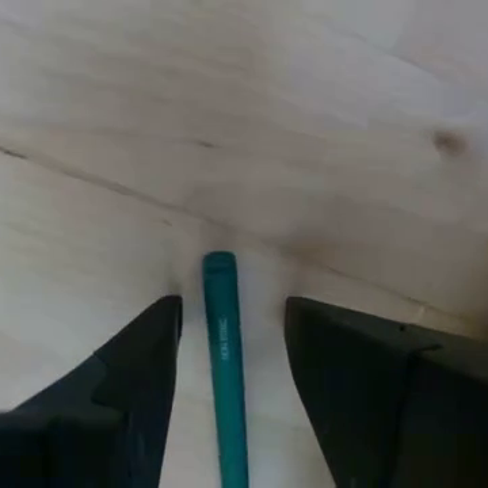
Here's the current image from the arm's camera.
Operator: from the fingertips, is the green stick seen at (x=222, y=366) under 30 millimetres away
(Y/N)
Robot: Y
